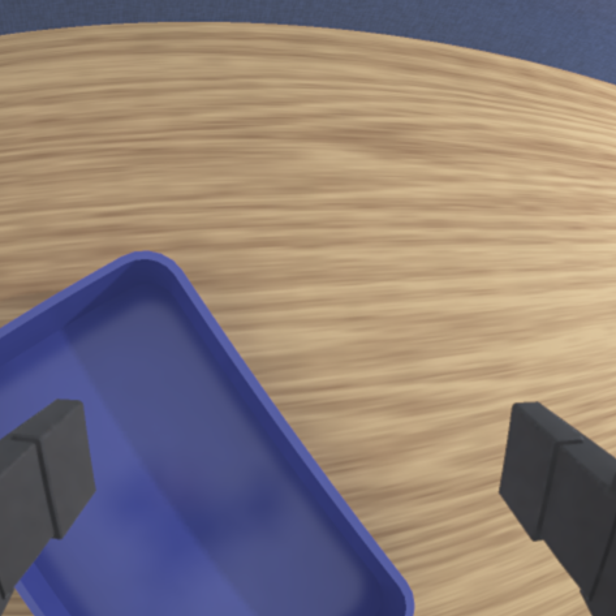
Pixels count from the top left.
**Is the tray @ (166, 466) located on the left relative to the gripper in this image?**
yes

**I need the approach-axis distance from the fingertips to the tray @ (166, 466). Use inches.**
Close to 5.5 in.

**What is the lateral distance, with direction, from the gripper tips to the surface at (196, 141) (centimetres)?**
About 7.4 cm left.

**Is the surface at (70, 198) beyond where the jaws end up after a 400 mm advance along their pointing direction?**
no

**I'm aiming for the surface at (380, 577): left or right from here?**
Hmm, right.

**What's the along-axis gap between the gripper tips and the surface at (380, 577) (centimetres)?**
About 12.1 cm.

